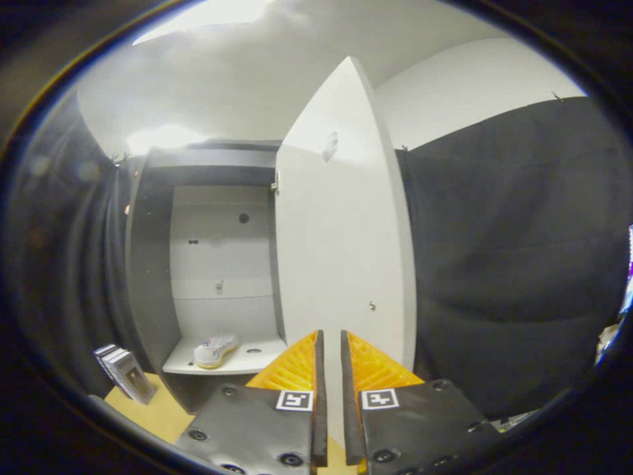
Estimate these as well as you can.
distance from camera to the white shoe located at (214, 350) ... 0.395 meters
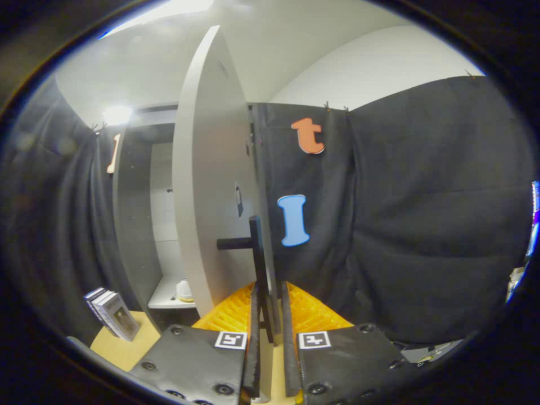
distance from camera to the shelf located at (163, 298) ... 0.385 meters
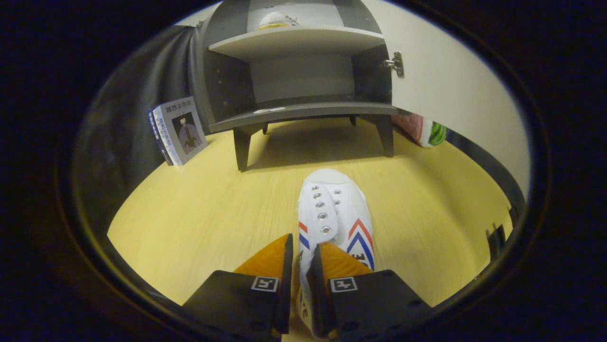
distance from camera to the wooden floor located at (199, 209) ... 0.223 meters
